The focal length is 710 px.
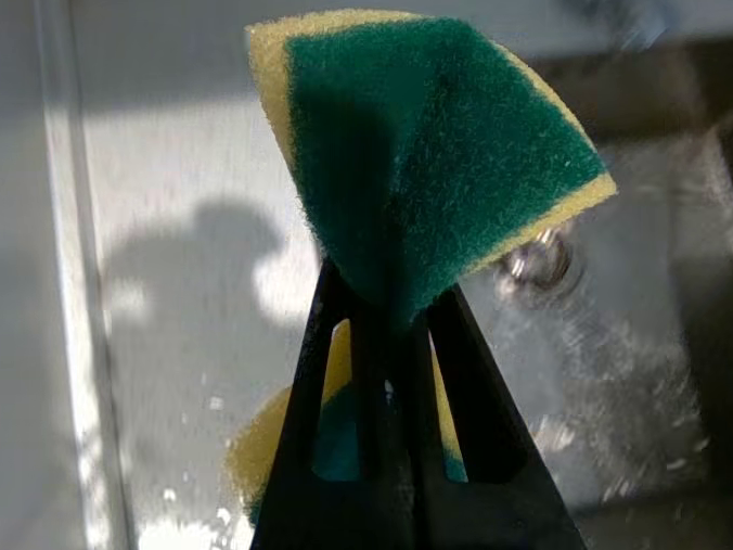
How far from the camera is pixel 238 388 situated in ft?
1.625

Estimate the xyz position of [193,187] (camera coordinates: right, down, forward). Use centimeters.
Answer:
(-13.3, -6.7, 53.3)

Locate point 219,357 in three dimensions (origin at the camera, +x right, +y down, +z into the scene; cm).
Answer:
(-10.7, 6.0, 50.1)

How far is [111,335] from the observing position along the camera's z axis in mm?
497

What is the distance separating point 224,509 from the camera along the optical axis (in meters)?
0.472

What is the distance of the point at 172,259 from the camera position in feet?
1.697

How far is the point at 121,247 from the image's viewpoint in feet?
1.693

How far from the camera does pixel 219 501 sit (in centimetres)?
47.3

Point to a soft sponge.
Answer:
(423, 148)

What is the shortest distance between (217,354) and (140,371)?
56 mm

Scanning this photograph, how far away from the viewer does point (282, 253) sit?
52.8 cm

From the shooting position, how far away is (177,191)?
0.532m
